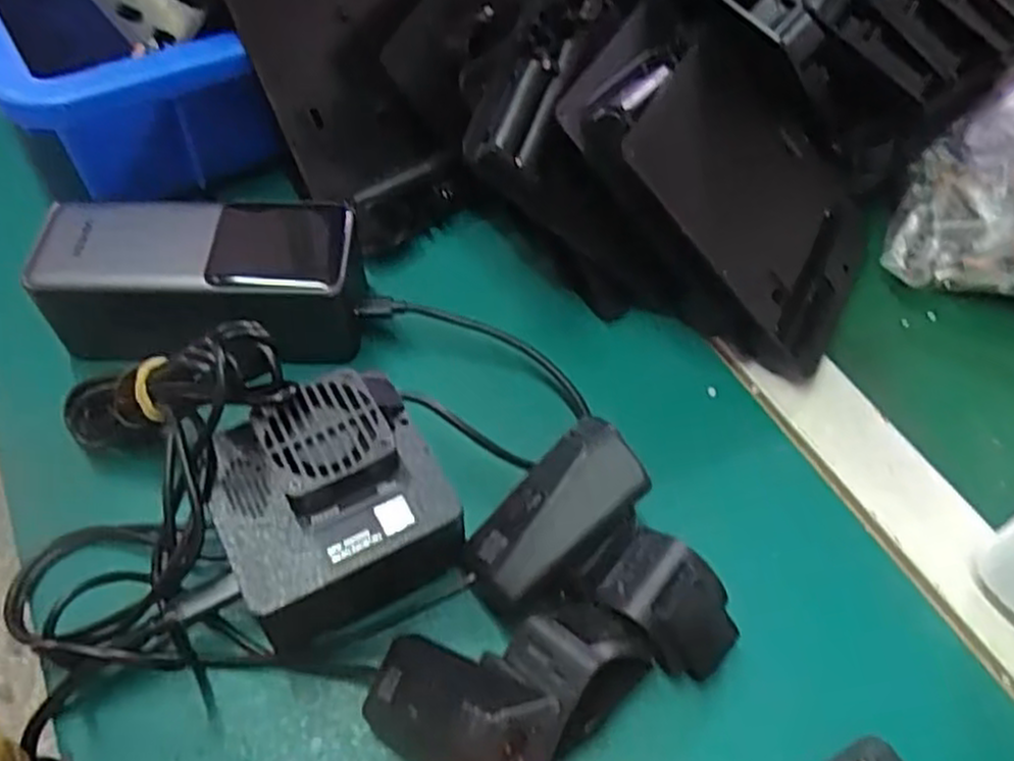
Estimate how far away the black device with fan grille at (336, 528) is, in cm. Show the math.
Endpoints: (228, 561), (431, 451)
Actual size ≈ 8.2 cm
Size in the image = √((431 − 228)² + (561 − 451)²) = 231 px
Focal length ≈ 800 px
Depth = focal length × actual size / size in the image = 800 × 8.2 / 231 = 28.4 cm
